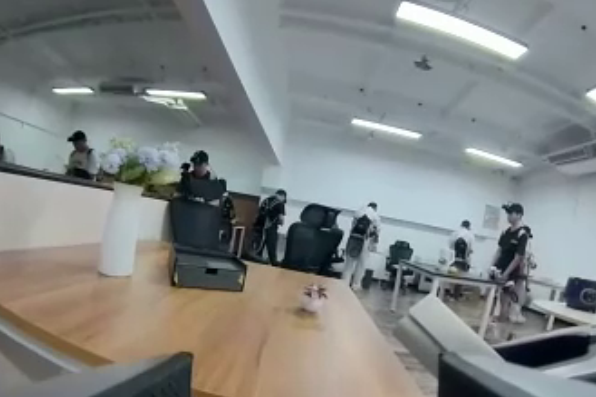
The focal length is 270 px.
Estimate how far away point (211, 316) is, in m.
0.530
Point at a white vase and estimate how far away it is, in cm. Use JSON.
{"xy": [118, 245], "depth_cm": 59.0}
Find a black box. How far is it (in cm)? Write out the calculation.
Position in the image: (194, 269)
Edge pixels: (168, 264), (246, 275)
Span in pixels = √((246 - 168)² + (275 - 264)²) = 79 px
Real span ≈ 20.8 cm
Distance from the camera = focal length · real span / span in pixels = 270 · 20.8 / 79 = 71.1 cm
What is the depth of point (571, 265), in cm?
379.6
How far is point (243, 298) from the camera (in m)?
0.699
